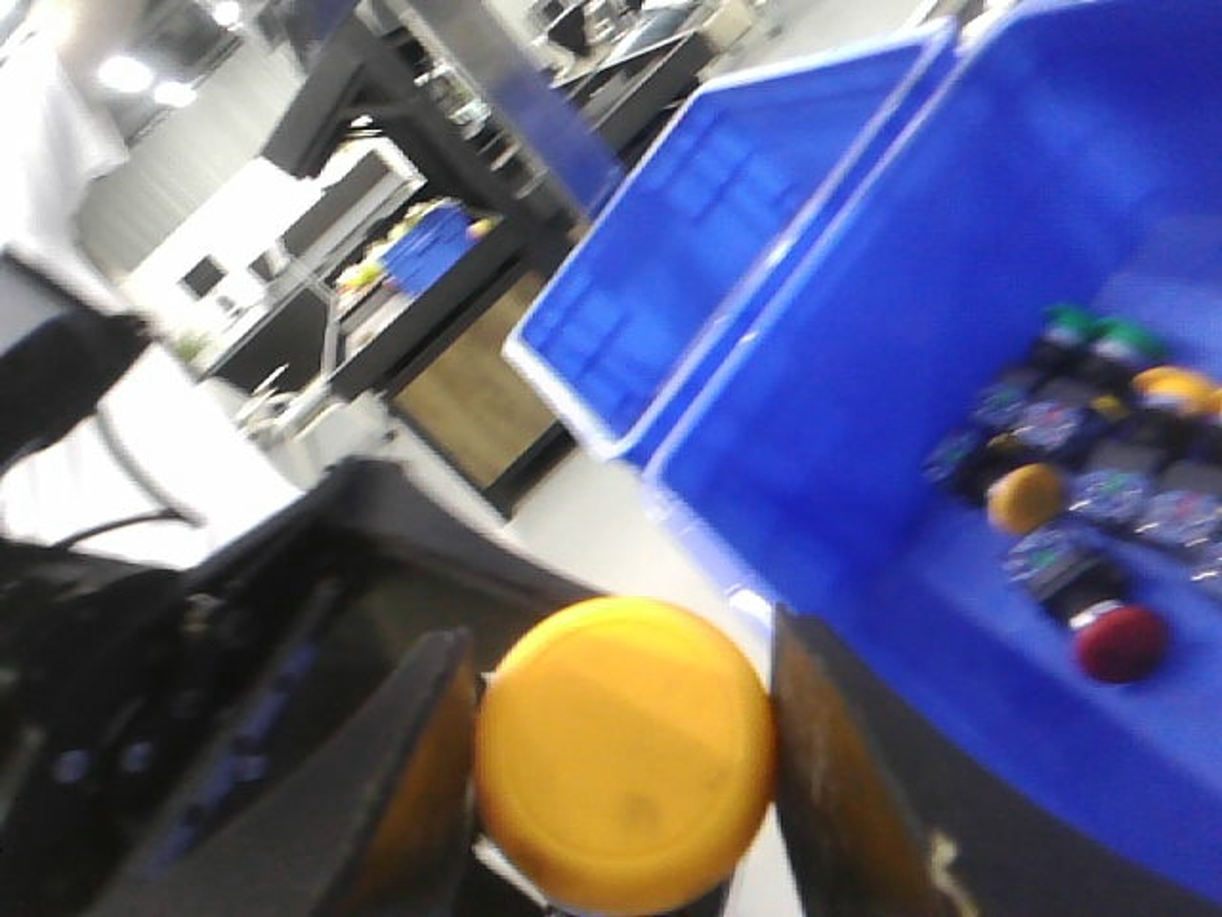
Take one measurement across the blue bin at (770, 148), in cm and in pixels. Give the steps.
Physical span ≈ 32.3 cm
Edges: (561, 417), (845, 52)
Span in pixels = √((845 − 561)² + (417 − 52)²) = 462 px
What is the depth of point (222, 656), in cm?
18.6
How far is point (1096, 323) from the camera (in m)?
0.504
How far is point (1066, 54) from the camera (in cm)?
48.8
